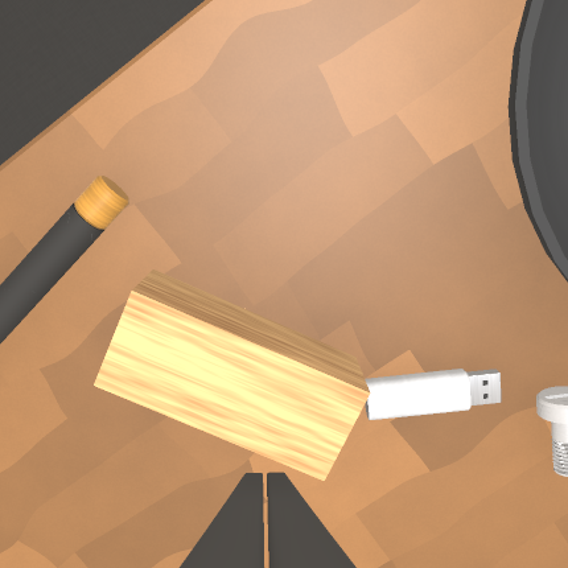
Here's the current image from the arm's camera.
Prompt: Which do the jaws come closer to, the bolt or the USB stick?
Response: The USB stick

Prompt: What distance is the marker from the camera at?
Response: 0.216 m

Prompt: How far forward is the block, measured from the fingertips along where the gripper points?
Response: 0.060 m

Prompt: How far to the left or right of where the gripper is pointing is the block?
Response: 0.009 m left

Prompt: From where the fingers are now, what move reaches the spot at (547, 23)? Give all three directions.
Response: 0.085 m right, 0.110 m up and 0.074 m forward

